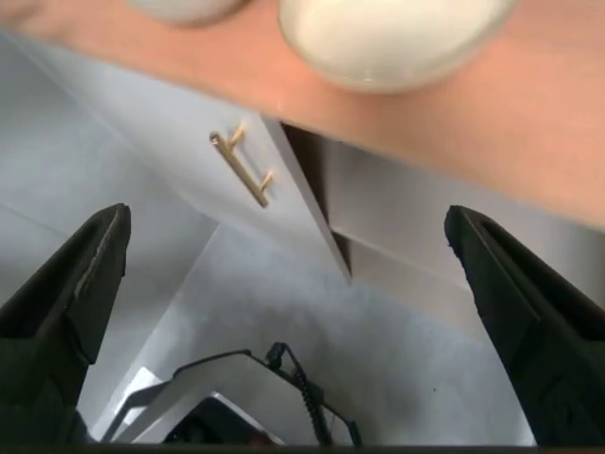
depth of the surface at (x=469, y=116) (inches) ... 10
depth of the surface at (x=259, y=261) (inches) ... 43
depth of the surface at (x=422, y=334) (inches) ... 36
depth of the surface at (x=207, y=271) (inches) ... 45
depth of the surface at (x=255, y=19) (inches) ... 13
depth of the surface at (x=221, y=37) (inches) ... 13
